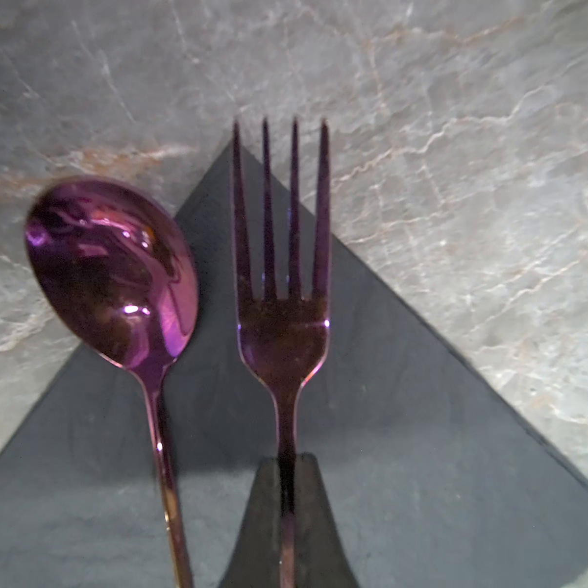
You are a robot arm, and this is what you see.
> Suppose the wrist-camera picture is spun 180 degrees. Of the fork seen at x=275, y=344 or the spoon seen at x=105, y=243, which ends up closer to the image's top?
the fork
> Say someone nudges the spoon seen at x=105, y=243 straight toward the middle of the picture. Would it slide right or left?
right
> Looking from the camera, where would a wedge on the spoon seen at x=105, y=243 stop it from drifting sideways into the fork seen at x=275, y=344, left or right?
right
